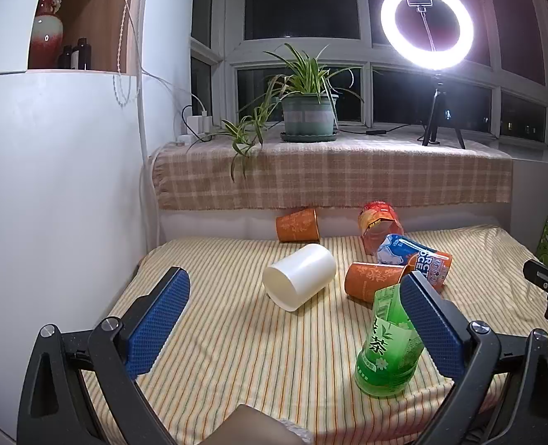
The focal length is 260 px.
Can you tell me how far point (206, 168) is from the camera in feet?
1.722

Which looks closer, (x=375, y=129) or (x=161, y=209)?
(x=161, y=209)

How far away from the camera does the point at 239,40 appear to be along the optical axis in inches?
39.24

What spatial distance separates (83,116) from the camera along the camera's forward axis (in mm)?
318

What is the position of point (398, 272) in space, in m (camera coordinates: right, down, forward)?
(0.161, 0.069, 0.302)

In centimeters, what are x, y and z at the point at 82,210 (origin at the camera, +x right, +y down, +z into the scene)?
(-32.8, -1.1, 34.6)

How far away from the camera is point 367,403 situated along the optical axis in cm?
20.3

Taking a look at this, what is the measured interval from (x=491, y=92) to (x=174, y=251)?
5.862 ft

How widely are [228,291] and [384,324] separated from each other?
27.6 centimetres

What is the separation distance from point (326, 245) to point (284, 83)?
1.225 ft

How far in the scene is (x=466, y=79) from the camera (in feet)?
3.116

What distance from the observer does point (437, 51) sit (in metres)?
0.436

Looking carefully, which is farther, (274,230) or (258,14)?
(258,14)

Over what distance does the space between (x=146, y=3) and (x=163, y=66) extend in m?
0.192

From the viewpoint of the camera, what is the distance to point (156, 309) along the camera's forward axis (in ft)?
0.270

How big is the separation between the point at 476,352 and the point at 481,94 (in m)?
1.688

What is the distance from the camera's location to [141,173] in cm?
52.8

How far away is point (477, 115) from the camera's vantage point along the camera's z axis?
3.450ft

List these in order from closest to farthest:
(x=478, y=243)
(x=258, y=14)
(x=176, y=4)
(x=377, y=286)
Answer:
(x=377, y=286) → (x=478, y=243) → (x=176, y=4) → (x=258, y=14)

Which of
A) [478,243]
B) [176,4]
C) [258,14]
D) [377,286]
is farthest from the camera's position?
[258,14]

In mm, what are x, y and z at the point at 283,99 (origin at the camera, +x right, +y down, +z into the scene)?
(20, -298, 570)

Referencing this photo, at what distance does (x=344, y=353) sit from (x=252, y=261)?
10.10 inches

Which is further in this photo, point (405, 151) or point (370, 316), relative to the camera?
point (405, 151)
